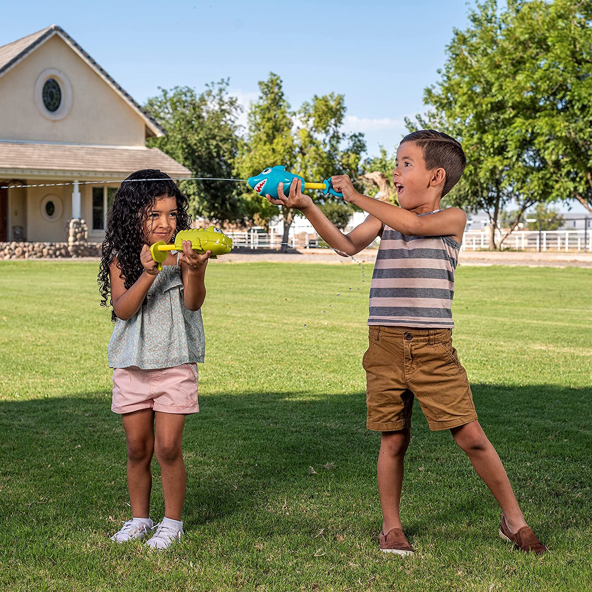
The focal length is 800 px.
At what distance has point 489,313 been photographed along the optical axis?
12.7 metres

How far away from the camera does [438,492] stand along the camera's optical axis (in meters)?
3.94

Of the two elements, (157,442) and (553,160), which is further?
(553,160)

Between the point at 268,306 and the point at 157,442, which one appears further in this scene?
the point at 268,306

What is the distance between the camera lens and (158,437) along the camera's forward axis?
10.8ft

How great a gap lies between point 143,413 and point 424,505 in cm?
140

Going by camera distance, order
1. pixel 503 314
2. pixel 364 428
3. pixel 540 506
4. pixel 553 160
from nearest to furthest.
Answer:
pixel 540 506 → pixel 364 428 → pixel 503 314 → pixel 553 160

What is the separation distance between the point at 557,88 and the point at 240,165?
1780 centimetres

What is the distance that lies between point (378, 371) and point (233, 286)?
48.3 feet

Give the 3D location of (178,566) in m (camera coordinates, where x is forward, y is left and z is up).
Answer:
(3.04, 0.44, -1.02)

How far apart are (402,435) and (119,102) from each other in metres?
31.2

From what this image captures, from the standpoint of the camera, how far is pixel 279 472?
431cm

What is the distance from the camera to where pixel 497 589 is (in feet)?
9.36

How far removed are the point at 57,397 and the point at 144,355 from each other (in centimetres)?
335

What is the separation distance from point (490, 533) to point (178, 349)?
1531 millimetres

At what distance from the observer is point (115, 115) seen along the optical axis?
32.4 m

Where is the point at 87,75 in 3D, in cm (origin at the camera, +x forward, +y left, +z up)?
(3139, 814, 862)

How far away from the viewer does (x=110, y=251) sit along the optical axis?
3338 millimetres

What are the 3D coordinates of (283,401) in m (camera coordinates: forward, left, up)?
(6.16, 0.10, -0.81)

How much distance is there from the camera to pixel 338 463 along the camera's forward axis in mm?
4453

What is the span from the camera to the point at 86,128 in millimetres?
31781

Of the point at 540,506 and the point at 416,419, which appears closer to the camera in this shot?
the point at 540,506

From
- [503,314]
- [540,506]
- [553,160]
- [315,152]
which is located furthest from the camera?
[315,152]
